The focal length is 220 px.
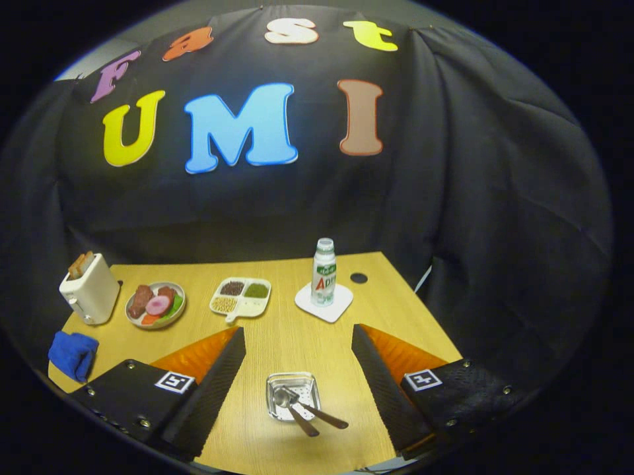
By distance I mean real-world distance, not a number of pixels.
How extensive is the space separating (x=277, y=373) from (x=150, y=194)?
72.6 centimetres

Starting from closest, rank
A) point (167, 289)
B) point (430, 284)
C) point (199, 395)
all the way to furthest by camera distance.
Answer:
point (199, 395)
point (167, 289)
point (430, 284)

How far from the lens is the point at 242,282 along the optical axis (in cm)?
62.3

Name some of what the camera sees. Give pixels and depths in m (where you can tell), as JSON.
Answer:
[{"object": "plastic bottle", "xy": [324, 272], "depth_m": 0.489}, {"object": "blue cloth", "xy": [73, 354]}, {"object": "divided tray", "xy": [240, 297], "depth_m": 0.551}, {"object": "small square metal plate", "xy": [304, 392]}, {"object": "white toaster", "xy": [90, 289]}, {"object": "white square coaster", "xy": [324, 303], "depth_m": 0.531}]

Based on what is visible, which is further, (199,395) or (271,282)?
(271,282)

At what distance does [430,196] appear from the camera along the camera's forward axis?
643mm

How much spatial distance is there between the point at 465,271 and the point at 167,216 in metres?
1.01

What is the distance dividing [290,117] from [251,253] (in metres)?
0.54

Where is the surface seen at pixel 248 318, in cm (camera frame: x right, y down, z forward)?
(-17.1, 23.5, 49.4)

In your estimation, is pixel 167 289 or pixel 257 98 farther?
pixel 167 289

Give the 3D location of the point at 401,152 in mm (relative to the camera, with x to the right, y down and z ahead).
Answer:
(282, -322, 622)

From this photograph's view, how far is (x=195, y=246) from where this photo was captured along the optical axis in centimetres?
70.0

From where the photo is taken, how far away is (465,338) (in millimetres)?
515

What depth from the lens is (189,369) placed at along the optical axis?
0.07m

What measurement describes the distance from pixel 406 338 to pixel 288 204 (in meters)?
0.56

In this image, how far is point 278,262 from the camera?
2.477 feet

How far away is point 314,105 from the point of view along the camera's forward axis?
529mm

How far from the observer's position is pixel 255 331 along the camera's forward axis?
452 mm
